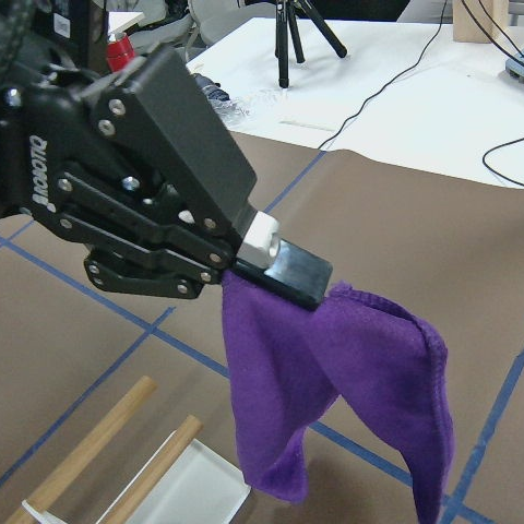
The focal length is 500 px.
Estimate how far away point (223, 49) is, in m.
1.508
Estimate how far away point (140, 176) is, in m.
0.191
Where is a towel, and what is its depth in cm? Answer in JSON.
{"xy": [358, 348], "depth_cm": 22.9}
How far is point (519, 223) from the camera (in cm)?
61.8
